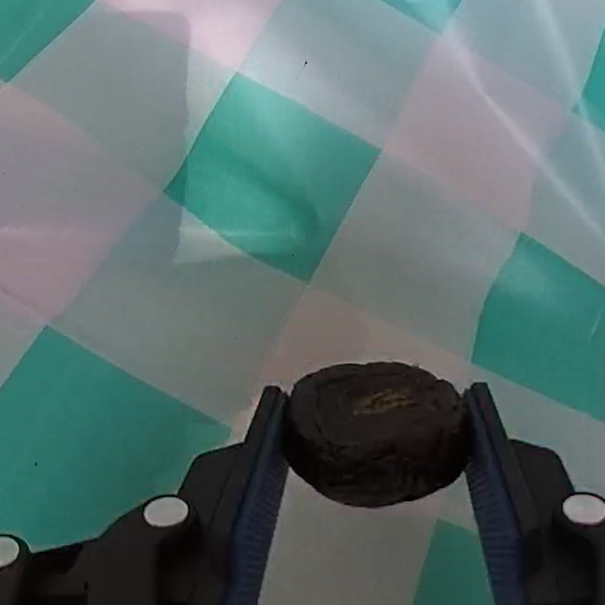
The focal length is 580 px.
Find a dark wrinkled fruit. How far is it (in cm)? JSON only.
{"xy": [373, 433], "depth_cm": 9.6}
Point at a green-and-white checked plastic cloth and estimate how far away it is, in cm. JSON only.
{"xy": [98, 66], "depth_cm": 15.6}
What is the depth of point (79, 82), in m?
0.150
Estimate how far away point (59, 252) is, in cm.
14.5
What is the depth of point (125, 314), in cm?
14.5
